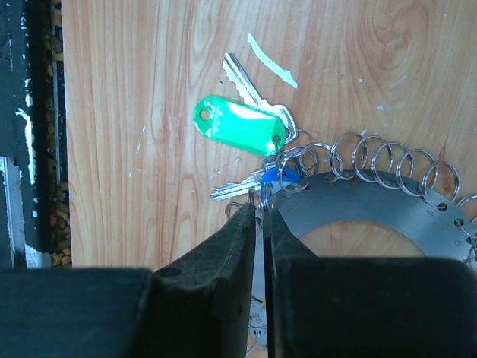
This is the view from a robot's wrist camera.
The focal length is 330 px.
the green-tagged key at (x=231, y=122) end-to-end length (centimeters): 4.8
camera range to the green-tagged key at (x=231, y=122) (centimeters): 16.4
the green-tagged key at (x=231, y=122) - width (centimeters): 2.2
